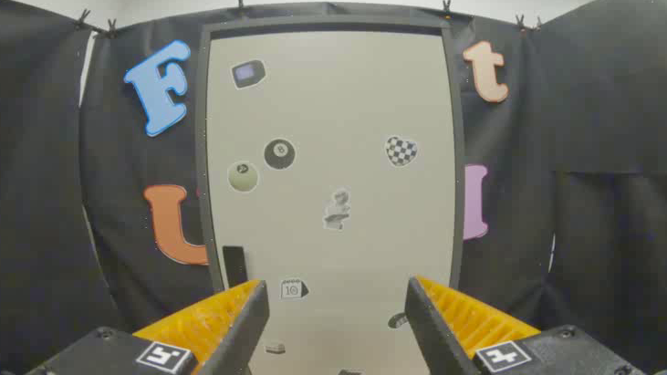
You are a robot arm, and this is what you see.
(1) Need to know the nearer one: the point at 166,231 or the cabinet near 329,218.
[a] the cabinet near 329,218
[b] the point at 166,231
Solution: [a]
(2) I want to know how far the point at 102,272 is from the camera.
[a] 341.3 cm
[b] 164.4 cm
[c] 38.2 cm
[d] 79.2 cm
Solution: [d]
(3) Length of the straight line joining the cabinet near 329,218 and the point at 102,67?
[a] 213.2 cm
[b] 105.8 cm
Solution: [b]
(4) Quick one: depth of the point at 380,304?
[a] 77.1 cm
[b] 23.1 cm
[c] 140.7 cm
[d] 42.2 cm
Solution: [d]
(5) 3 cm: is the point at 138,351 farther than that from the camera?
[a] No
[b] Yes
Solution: [b]
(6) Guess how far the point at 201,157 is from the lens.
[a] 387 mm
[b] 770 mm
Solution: [a]
